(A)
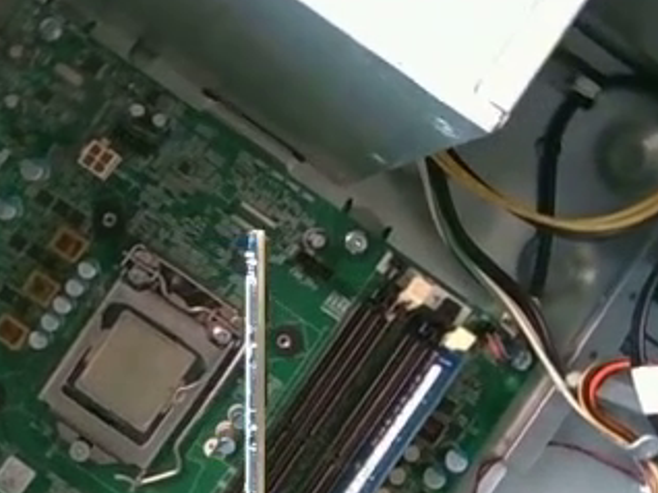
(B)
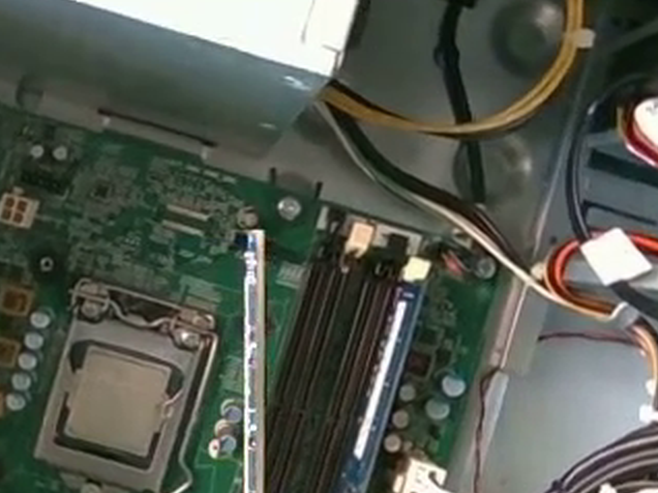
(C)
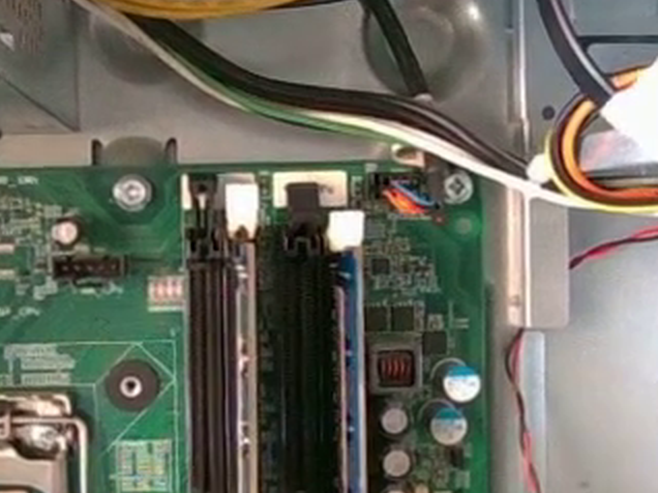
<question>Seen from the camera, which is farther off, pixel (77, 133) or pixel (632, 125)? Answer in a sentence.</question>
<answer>Between pixel (77, 133) and pixel (632, 125), the one lying at greater depth is pixel (77, 133).</answer>
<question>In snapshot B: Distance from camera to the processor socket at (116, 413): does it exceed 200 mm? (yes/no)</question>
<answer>yes</answer>
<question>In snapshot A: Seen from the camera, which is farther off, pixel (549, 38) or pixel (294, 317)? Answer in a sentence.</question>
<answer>Of the pair pixel (549, 38) and pixel (294, 317), the one farther out is pixel (294, 317).</answer>
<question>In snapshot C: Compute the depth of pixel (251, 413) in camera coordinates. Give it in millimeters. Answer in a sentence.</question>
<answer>Relative to the camera, pixel (251, 413) sits at a depth of 163 mm.</answer>
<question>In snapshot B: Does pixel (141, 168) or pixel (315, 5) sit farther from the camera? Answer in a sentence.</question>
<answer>Of pixel (141, 168) and pixel (315, 5), the one farther from the camera is pixel (141, 168).</answer>
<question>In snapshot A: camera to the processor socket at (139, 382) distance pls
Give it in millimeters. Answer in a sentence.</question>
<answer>The camera is separated from the processor socket at (139, 382) by 281 mm.</answer>
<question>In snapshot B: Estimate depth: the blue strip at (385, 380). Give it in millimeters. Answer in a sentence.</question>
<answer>The distance from the camera to the blue strip at (385, 380) is 273 mm.</answer>
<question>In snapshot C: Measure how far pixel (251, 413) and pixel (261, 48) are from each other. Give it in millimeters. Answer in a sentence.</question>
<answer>Going straight from pixel (251, 413) to pixel (261, 48) covers 86 mm.</answer>
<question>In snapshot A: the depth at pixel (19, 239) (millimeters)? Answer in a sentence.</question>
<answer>The distance from the camera to pixel (19, 239) is 278 mm.</answer>
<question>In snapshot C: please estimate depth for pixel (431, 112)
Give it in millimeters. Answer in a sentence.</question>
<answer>Pixel (431, 112) appears at a camera distance of 185 mm.</answer>
